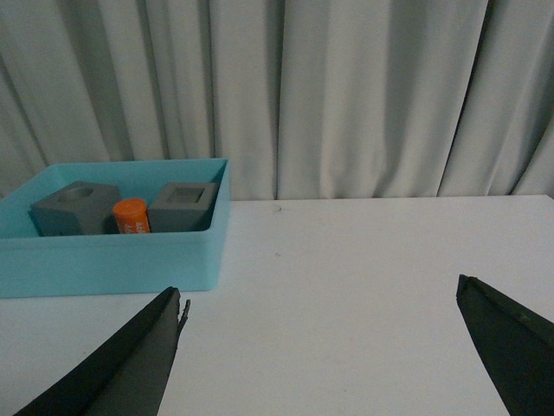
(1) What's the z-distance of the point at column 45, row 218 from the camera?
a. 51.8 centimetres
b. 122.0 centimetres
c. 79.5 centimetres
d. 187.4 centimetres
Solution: a
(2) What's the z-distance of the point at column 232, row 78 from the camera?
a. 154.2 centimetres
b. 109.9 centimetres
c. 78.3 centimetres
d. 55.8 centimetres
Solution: d
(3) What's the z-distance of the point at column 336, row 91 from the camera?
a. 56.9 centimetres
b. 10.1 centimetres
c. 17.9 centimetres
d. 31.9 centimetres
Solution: a
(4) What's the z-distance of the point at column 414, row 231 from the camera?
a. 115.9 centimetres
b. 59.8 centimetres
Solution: b
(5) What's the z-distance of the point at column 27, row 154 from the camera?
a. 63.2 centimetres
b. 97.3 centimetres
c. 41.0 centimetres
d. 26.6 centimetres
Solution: a
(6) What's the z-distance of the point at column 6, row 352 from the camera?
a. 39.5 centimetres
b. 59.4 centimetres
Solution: a
